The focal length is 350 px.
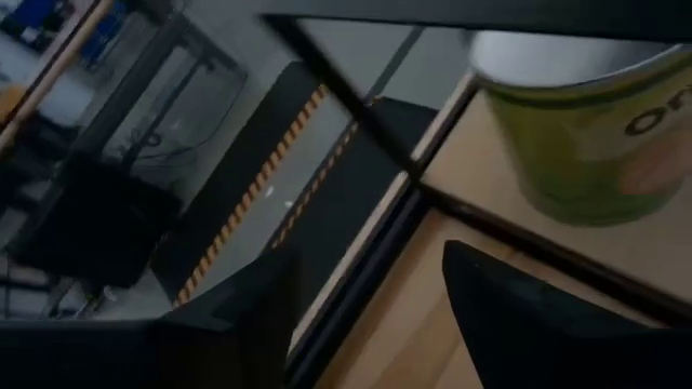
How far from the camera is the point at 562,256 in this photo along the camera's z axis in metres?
0.17

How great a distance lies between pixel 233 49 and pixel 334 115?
1406mm

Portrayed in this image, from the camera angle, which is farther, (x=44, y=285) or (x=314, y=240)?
(x=44, y=285)

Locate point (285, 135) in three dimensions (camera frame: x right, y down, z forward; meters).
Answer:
(-0.319, -0.320, 1.799)

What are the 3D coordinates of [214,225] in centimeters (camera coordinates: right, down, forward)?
(-68.4, 14.0, 179.1)

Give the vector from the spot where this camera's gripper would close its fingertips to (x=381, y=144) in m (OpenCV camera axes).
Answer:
(0.007, -0.048, 0.076)

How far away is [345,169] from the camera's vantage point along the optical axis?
1.46m

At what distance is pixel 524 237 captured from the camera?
18.3cm

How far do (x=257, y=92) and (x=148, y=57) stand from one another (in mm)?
724

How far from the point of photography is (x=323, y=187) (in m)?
1.49

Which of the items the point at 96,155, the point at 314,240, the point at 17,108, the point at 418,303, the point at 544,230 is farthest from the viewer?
the point at 96,155

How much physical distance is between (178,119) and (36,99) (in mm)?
851

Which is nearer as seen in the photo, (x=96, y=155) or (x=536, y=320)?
(x=536, y=320)

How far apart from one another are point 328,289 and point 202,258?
1.65 metres

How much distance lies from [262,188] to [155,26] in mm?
1475

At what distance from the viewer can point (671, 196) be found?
0.14 metres

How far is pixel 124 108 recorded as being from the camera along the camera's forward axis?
209.8 cm

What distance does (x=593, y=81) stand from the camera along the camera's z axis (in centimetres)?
8.4

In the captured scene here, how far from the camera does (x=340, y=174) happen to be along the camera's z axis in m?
1.47

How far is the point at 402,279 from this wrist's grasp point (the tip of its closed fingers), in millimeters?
137

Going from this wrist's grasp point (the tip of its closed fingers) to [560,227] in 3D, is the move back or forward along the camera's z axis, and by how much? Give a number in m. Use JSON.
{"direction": "forward", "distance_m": 0.051}

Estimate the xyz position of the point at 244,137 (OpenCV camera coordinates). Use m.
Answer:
(-0.593, -0.346, 2.009)

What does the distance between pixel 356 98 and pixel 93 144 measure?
2.36m

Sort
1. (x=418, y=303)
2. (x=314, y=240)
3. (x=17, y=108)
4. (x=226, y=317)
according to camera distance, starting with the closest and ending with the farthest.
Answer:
1. (x=226, y=317)
2. (x=418, y=303)
3. (x=314, y=240)
4. (x=17, y=108)

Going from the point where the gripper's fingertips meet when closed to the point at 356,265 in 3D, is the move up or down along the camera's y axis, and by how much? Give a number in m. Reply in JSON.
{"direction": "down", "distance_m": 0.027}

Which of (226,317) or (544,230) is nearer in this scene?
(226,317)

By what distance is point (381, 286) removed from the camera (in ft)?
0.81
